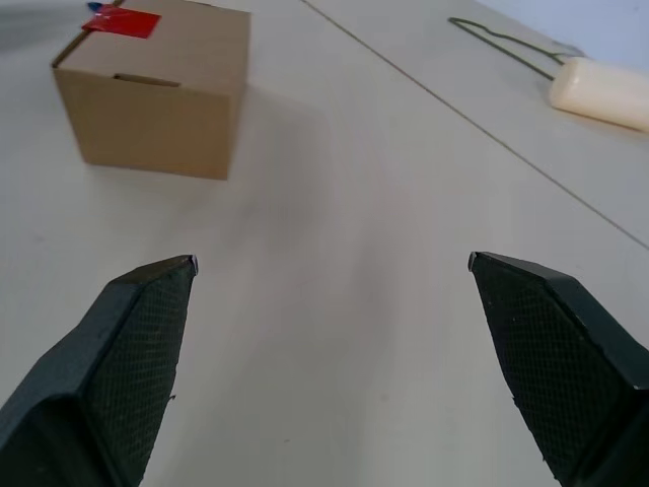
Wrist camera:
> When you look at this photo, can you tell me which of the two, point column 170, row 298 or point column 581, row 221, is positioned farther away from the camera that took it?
Point column 581, row 221
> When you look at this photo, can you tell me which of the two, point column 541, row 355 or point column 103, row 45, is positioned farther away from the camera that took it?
Point column 103, row 45
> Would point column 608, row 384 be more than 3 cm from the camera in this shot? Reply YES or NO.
YES
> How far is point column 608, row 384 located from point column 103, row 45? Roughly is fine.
25 cm
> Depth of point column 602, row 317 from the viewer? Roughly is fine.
7 cm
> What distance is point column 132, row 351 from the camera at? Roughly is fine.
7 cm
